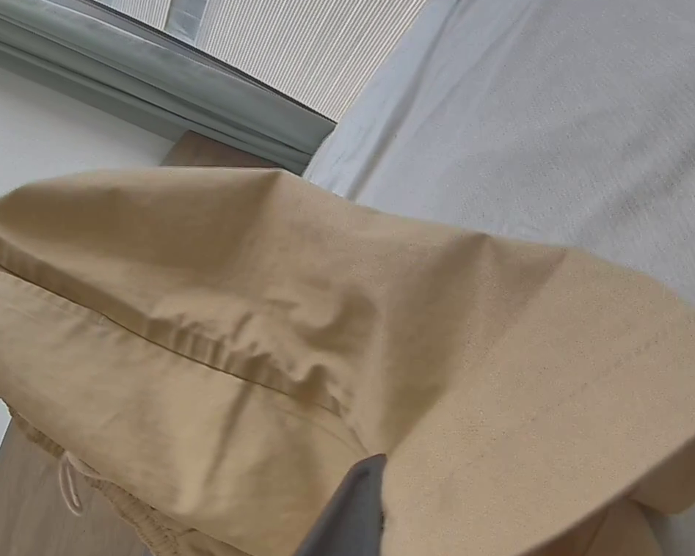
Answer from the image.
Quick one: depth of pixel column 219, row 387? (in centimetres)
15.5
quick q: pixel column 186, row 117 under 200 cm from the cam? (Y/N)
Y
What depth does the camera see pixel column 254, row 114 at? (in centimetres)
120.9
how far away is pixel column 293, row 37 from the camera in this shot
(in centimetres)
112.4
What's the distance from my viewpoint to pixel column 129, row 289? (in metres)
0.163
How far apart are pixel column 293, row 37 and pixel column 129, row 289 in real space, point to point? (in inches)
49.4
